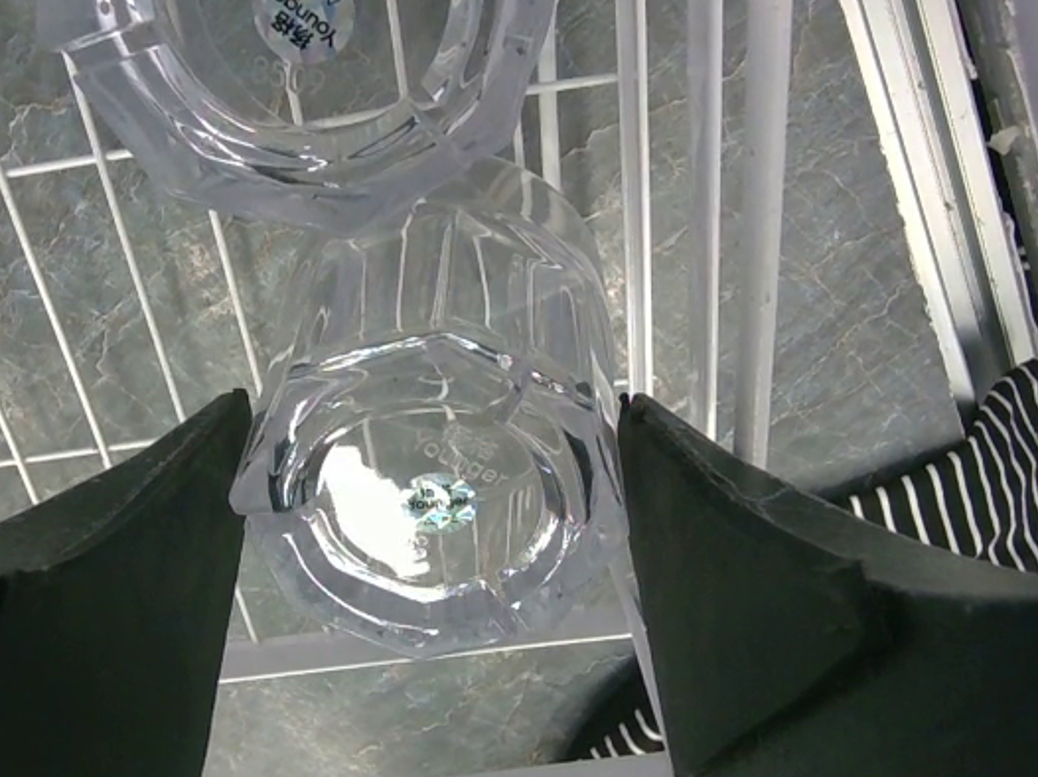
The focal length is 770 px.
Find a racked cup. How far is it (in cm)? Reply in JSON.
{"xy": [298, 16], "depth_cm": 9.9}
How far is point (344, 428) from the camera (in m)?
0.13
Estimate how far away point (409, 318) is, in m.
0.12
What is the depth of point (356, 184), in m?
0.11
